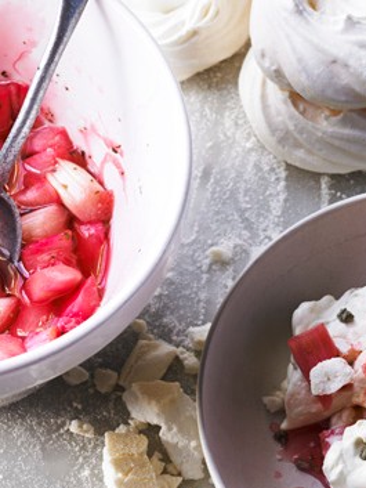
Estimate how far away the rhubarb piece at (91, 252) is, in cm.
67.8
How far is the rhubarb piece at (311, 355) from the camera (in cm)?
68.5
